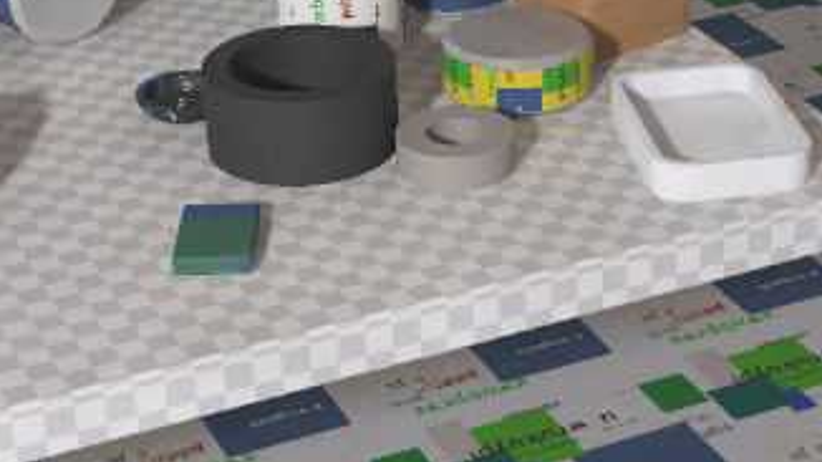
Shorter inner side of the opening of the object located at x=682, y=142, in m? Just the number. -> 0.07
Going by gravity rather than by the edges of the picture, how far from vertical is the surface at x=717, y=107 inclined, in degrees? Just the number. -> 90
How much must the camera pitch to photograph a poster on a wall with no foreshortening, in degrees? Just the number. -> 28
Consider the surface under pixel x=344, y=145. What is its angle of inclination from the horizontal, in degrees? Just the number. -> 90
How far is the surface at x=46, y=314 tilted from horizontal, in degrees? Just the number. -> 0
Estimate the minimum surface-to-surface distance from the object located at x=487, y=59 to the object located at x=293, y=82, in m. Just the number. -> 0.04
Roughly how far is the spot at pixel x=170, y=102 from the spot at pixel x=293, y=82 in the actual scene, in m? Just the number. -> 0.07
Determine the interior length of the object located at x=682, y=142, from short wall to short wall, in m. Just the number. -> 0.11
